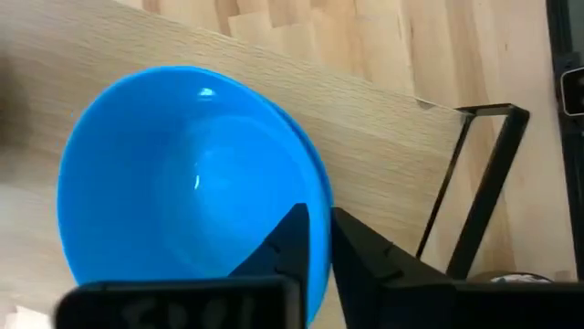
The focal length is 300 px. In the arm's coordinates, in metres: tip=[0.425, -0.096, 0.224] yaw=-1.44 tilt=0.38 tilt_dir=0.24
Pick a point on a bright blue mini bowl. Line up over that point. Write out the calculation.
Bright blue mini bowl: pixel (182, 183)
Spot straight below the gripper: (312, 188)
Error right in the image ≈ -0.074 m
Error up in the image ≈ 0.012 m
Image right, in the arm's axes = (cos(yaw), sin(yaw)) = (cos(-1.44), sin(-1.44)) = (0.130, -0.991)
Image up, in the arm's axes = (-sin(yaw), cos(yaw)) = (0.991, 0.130)
Move = error right × image right + error up × image up = -0.074 × (0.130, -0.991) + 0.012 × (0.991, 0.130) = (0.002, 0.075) m
Goal = tip + move = (0.425, -0.096) + (0.002, 0.075) = (0.427, -0.021) m
Length of the move = √(0.002² + 0.075²) = 0.075 m
Lined up already (within 0.02 m)? 0.075 ≥ 0.02, so no
